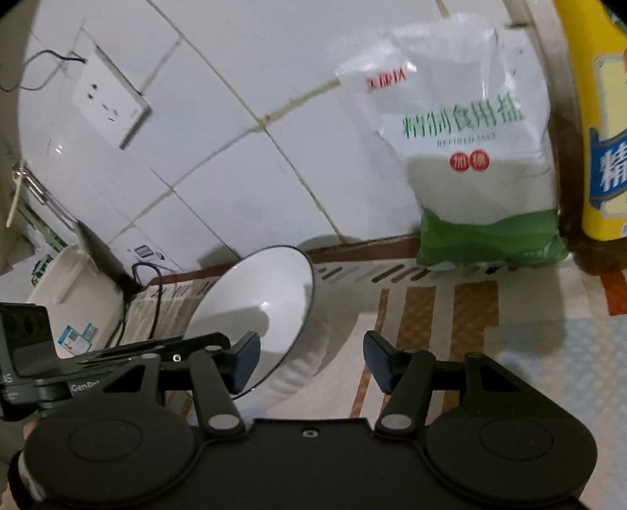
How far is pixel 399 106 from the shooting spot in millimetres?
141

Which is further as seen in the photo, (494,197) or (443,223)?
(443,223)

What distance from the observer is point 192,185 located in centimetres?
27.4

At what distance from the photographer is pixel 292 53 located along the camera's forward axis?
0.143 metres

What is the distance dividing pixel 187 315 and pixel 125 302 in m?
0.324

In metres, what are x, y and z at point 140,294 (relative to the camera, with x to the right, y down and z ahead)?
(-0.359, 0.047, 0.547)

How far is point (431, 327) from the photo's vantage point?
16.3 centimetres

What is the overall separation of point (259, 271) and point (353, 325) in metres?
0.078

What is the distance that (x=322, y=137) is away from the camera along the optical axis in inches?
7.51

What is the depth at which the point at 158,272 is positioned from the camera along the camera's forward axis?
19.08 inches

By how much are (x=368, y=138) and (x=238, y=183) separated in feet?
0.421

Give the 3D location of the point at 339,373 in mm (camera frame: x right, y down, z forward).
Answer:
(20, 66, 181)

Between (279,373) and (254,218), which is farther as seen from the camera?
(254,218)

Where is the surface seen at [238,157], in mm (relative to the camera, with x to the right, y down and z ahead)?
(-60, -96, 228)

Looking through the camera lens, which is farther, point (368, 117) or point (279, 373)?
point (368, 117)

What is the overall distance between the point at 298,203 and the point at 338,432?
8.63 inches

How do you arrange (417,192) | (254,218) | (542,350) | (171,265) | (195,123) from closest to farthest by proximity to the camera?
(542,350)
(417,192)
(195,123)
(254,218)
(171,265)

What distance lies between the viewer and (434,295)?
0.175 m

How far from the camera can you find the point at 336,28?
123 mm

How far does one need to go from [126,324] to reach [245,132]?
1.550ft

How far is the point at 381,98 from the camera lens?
0.143 m

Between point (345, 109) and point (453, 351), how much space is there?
161 mm

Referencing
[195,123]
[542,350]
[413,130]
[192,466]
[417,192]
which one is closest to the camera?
[192,466]
